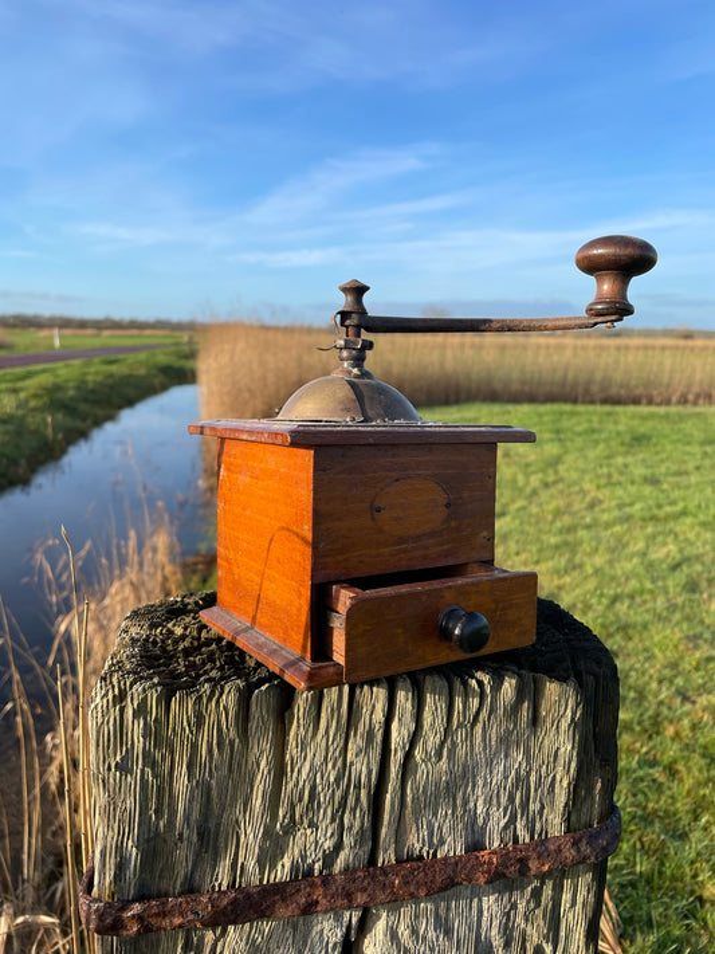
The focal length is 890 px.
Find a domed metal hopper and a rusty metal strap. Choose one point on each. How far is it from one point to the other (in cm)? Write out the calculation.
Domed metal hopper: pixel (349, 401), depth ~ 47.1 cm
Rusty metal strap: pixel (345, 886), depth ~ 40.5 cm
Offset across the image ~ 22.6 cm
Depth offset = 47.1 - 40.5 = 6.6 cm
Total distance = sqrt(offset across the image**2 + depth offset**2) = sqrt(22.6**2 + 6.6**2) = 23.5 cm
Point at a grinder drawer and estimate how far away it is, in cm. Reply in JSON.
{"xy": [427, 620], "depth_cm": 42.0}
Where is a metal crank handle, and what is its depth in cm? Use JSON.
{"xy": [589, 259], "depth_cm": 45.6}
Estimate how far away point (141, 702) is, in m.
0.40
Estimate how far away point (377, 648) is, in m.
0.41
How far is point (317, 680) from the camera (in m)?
0.40
